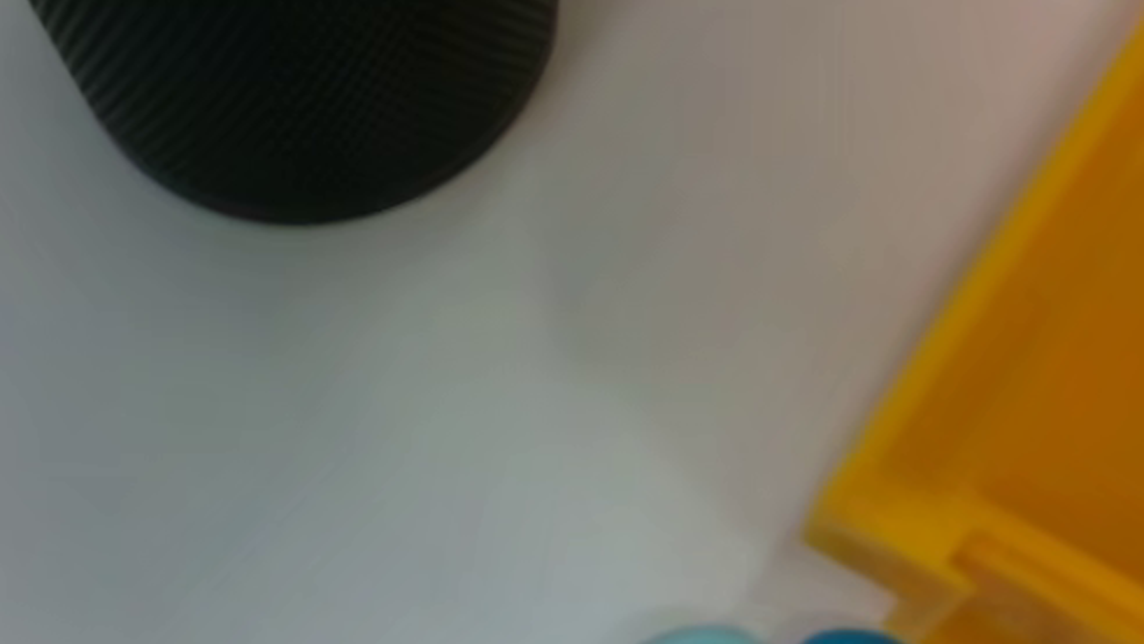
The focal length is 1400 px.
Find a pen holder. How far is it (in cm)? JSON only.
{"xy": [277, 22], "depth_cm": 17.1}
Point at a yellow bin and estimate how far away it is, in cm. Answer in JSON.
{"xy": [1047, 487], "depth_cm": 19.4}
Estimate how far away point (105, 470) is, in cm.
20.7
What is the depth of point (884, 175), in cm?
21.4
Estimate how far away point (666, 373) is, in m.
0.207
